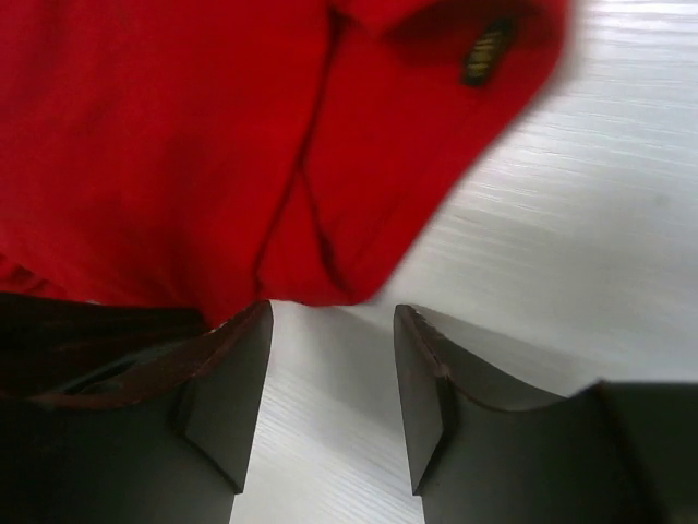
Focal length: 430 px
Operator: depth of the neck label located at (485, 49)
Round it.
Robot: Estimated at 11 cm.
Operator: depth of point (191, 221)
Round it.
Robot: Estimated at 19 cm.
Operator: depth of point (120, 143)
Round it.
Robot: Estimated at 20 cm.
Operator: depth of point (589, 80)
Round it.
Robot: Estimated at 11 cm.
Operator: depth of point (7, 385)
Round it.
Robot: Estimated at 14 cm.
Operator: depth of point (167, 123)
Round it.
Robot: Estimated at 18 cm.
